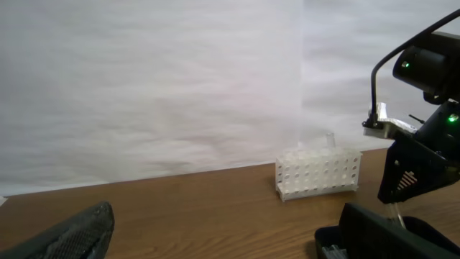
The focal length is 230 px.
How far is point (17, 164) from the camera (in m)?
0.60
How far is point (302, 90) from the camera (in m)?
0.63
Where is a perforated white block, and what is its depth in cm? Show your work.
Pixel: (320, 172)
Edges: (275, 177), (360, 164)
Size in the image = sqrt((360 - 275)^2 + (177 - 164)^2) = 86 px
True size: about 18.8 cm
Depth = focal length * true size / size in the image = 230 * 18.8 / 86 = 50.3 cm
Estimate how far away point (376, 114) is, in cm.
35.5
